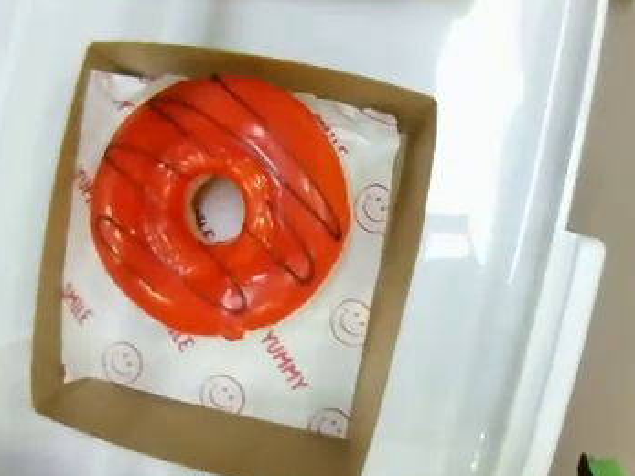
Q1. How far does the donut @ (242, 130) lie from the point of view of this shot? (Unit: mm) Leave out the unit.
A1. 211

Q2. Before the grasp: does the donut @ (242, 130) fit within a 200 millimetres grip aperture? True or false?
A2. True

